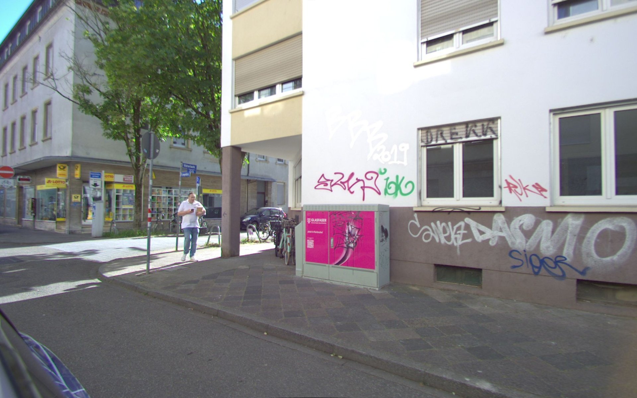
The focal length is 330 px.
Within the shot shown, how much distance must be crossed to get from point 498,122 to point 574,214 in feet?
5.66

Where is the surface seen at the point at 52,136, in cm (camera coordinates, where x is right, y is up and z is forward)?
(-1457, 334, 1845)

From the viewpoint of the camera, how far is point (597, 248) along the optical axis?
14.9 ft

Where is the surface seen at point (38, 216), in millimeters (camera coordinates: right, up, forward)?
(-16433, -1050, 19772)

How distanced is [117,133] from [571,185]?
54.6 feet

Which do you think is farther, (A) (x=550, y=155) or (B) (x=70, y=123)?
(B) (x=70, y=123)

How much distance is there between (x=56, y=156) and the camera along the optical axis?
17830 millimetres

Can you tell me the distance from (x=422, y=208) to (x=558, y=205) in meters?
1.97

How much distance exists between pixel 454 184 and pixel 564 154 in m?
1.60

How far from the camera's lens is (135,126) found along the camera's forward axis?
16.2 metres

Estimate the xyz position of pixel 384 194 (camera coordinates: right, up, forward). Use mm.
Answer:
(1378, 59, 6444)

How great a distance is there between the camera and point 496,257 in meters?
5.23

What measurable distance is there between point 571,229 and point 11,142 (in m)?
32.3

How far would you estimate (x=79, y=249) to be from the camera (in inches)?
461

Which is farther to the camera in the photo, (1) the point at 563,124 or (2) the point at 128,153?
(2) the point at 128,153

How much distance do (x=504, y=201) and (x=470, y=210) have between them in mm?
524

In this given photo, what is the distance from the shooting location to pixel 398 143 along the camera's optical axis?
628 centimetres

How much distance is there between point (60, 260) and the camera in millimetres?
9412

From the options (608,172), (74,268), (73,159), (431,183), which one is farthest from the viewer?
(73,159)

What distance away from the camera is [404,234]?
6.16 meters

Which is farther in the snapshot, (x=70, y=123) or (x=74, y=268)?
(x=70, y=123)

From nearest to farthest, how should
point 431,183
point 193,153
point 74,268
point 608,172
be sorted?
point 608,172 → point 431,183 → point 74,268 → point 193,153

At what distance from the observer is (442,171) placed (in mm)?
5970
